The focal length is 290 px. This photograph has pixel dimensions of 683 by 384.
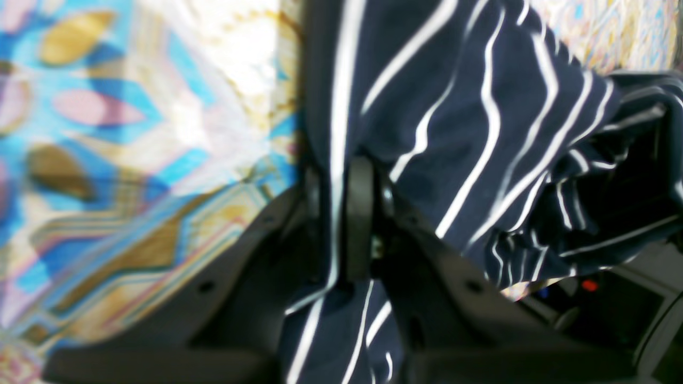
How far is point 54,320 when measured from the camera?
0.084 metres

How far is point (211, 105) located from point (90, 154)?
0.034 metres

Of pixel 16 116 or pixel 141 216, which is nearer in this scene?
pixel 16 116

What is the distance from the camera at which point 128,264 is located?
0.298ft

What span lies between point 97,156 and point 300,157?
0.193 ft

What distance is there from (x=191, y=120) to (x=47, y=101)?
31 mm

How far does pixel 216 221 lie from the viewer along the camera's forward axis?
0.102 metres

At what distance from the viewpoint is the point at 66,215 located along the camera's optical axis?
78 millimetres

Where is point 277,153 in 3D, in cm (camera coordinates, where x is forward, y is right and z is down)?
(10.5, -2.5, -1.5)

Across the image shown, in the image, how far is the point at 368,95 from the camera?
4.39 inches

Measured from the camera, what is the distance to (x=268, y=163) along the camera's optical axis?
10.5 centimetres

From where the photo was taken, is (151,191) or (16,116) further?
(151,191)

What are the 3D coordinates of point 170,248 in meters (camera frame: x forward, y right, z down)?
(0.096, -0.059, 0.018)

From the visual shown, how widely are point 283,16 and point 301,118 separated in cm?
3.2

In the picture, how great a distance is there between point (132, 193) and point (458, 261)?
0.303 ft

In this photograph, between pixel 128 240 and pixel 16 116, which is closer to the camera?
pixel 16 116

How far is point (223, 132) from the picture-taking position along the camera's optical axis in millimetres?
93

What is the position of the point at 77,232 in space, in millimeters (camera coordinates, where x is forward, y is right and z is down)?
(80, -76, 11)

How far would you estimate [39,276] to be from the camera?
0.258 ft

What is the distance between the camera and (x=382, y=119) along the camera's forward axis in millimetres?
118

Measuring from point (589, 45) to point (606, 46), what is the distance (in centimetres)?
4.2
